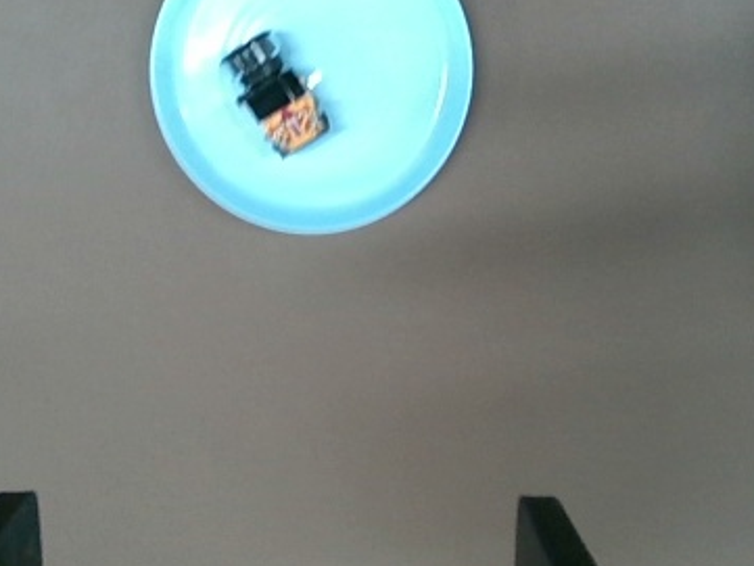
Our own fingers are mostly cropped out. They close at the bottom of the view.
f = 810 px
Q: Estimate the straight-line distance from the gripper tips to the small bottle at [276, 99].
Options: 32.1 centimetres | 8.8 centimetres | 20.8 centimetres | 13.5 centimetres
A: 32.1 centimetres
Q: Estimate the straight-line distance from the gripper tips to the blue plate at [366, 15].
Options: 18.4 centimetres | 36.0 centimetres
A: 36.0 centimetres
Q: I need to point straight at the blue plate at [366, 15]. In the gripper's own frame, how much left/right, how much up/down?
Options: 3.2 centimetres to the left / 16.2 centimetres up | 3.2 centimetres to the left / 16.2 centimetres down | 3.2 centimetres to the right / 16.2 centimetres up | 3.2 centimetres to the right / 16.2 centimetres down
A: 3.2 centimetres to the right / 16.2 centimetres up
